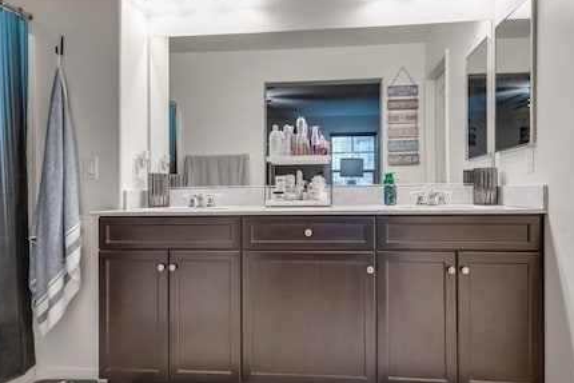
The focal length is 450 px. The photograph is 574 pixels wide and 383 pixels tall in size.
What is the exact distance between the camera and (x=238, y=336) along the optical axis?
6.91 feet

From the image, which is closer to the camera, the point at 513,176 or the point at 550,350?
the point at 550,350

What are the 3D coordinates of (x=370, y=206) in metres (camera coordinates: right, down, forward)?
(0.47, 0.08, 2.55)

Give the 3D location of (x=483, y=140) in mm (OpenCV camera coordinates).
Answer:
(1093, -282, 2497)

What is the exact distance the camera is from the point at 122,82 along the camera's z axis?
242 centimetres

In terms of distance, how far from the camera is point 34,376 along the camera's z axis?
7.80 ft

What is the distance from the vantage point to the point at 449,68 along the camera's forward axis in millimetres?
2591

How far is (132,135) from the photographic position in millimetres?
2535

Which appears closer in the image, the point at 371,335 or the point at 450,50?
the point at 371,335

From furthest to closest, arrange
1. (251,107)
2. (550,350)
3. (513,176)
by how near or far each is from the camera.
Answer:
1. (251,107)
2. (513,176)
3. (550,350)

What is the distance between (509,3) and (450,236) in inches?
50.9

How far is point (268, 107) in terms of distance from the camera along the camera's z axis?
8.79 ft

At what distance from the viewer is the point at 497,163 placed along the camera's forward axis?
2.45 m

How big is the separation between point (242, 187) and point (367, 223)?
0.90 m

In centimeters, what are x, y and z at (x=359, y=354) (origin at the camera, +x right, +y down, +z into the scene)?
(33, 74, 205)

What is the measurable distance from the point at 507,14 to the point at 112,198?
7.50ft

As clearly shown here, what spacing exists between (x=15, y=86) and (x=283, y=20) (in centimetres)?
150

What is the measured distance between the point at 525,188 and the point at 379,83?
990 millimetres

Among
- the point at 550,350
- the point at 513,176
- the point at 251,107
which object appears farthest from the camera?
the point at 251,107

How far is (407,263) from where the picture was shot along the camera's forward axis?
205cm

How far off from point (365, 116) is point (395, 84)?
0.84 feet

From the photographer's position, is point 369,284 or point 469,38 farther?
point 469,38

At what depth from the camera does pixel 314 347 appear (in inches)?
81.4
